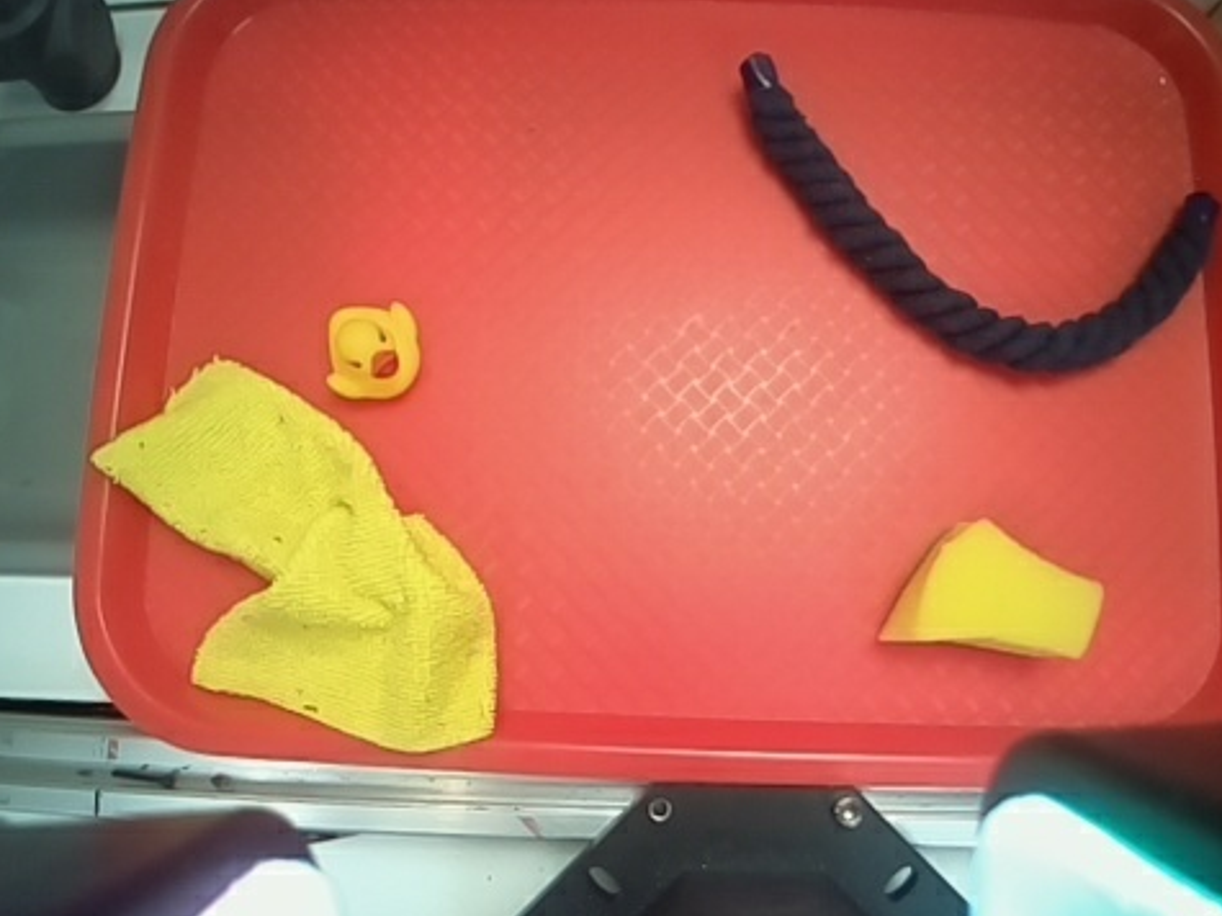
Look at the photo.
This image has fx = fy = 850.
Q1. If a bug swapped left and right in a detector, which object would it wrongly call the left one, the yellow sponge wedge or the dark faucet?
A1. the yellow sponge wedge

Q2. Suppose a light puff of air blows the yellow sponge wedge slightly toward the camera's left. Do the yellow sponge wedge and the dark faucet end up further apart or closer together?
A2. closer together

